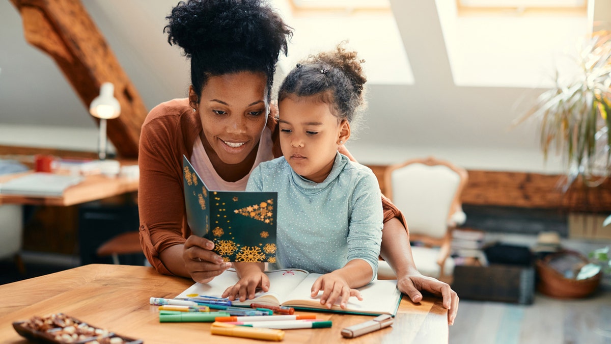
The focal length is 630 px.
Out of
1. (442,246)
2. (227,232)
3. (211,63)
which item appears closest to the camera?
(227,232)

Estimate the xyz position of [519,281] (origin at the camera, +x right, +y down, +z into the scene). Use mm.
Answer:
(1288, 657, 3785)

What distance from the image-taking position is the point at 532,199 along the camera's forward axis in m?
4.05

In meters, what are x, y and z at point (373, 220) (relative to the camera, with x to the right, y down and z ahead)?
(0.14, 0.10, 1.33)

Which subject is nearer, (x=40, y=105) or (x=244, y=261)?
(x=244, y=261)

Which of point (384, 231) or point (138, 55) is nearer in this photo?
point (384, 231)

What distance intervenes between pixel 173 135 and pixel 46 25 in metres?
2.38

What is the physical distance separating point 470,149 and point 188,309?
10.9ft

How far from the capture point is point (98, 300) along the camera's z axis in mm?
1174

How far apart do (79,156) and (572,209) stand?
11.4 ft

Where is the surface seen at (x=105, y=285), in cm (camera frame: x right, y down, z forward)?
(-41, 23, 128)

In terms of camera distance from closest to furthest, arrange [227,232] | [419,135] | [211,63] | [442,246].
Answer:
[227,232]
[211,63]
[442,246]
[419,135]

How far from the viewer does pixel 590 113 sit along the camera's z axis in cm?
295

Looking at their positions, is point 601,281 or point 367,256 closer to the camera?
point 367,256

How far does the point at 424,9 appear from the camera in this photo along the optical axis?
3059 mm

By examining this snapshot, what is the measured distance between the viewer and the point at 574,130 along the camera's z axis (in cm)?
353

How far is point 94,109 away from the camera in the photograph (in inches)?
140

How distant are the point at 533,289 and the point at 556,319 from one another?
1.44ft

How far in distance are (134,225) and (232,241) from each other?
3088 millimetres

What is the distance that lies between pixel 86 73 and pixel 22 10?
0.48m

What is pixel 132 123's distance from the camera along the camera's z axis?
411 cm

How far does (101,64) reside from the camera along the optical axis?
375cm

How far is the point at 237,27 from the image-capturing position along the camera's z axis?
1.38 metres
